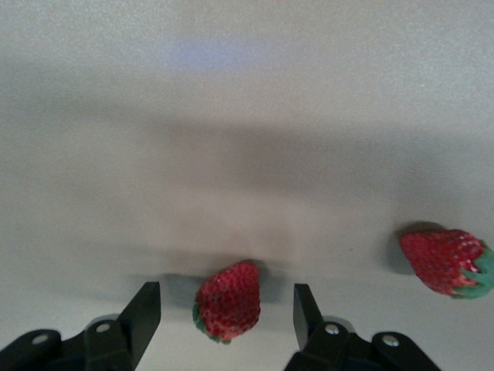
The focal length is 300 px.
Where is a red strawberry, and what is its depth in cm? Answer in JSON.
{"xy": [227, 309], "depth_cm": 13.3}
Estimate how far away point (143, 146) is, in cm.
13.4
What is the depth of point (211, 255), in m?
0.153
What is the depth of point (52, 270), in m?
0.155
